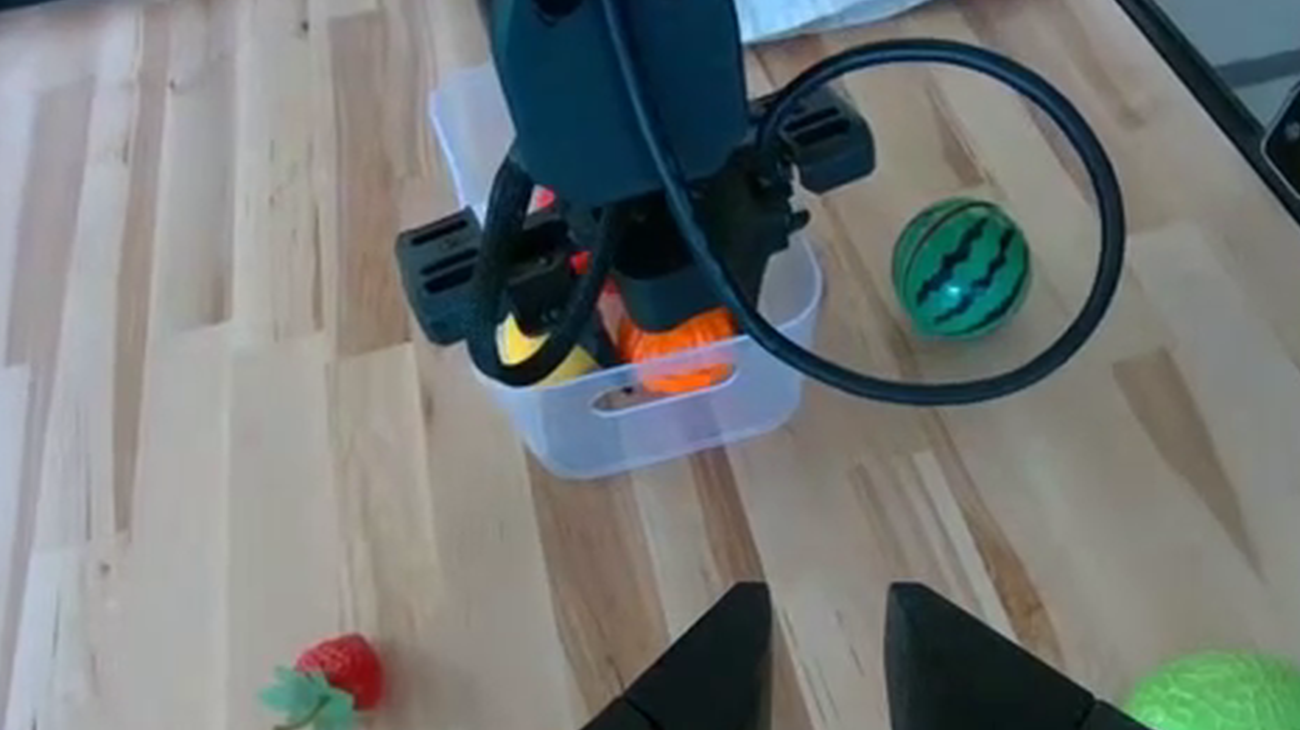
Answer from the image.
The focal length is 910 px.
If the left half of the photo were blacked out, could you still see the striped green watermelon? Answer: yes
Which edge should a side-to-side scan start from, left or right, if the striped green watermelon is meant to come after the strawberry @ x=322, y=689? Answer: left
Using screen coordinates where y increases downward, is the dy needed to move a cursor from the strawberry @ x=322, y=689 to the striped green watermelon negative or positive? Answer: negative
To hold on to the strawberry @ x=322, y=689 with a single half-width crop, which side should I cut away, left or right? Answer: right
